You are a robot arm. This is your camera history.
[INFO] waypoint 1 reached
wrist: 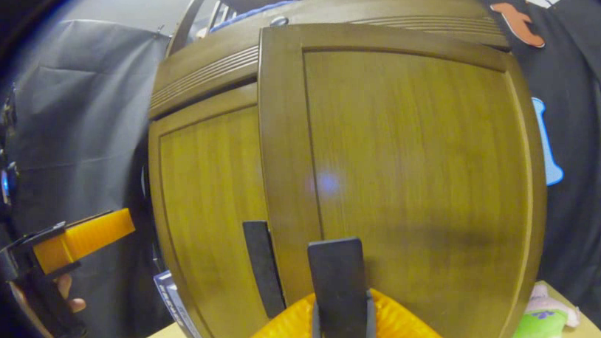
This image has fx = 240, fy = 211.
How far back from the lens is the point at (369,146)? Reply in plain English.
Estimated at 0.169 m.
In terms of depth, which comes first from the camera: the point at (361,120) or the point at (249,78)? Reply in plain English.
The point at (361,120), it seems.
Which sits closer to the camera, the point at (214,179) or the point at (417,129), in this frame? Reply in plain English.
the point at (417,129)
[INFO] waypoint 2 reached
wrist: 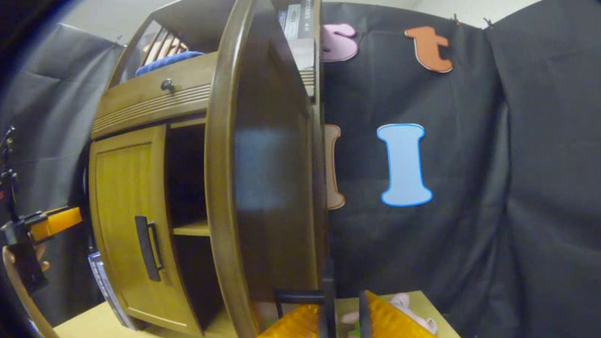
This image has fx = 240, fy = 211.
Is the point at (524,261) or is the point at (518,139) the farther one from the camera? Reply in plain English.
The point at (518,139) is more distant.
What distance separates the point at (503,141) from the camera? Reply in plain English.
It's roughly 0.690 m from the lens.
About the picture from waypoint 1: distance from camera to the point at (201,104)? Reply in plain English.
Depth: 0.305 m.
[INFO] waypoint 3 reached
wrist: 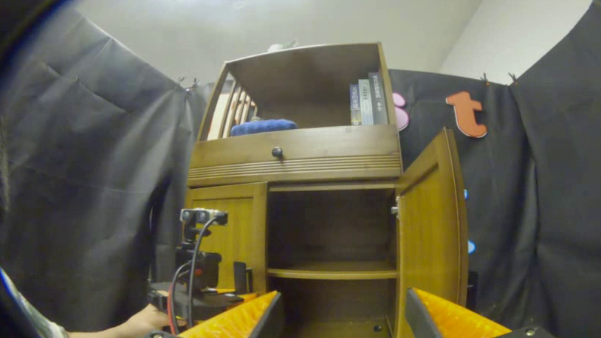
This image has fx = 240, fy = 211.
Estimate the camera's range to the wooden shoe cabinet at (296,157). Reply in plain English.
The wooden shoe cabinet at (296,157) sits about 0.572 m away.
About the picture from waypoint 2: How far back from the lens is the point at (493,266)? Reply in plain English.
That's 0.664 m.
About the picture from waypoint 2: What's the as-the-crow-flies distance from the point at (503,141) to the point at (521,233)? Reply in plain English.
I get 0.427 m.
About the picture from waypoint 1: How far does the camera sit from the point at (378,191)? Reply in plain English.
Estimated at 0.168 m.
